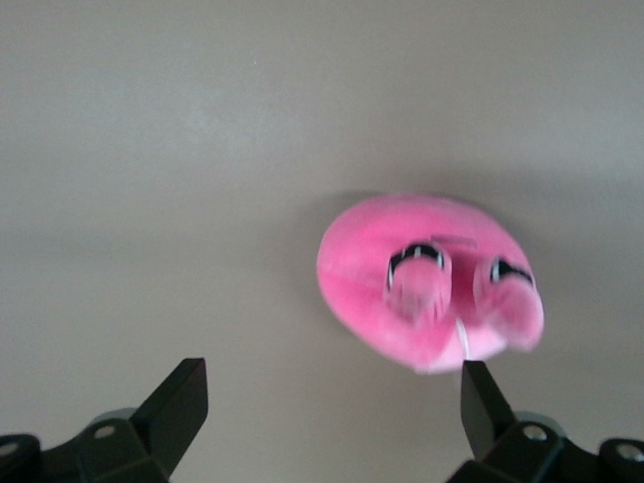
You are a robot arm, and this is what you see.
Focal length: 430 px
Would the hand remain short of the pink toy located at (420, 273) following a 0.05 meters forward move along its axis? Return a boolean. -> True
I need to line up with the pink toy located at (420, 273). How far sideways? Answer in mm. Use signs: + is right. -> 48
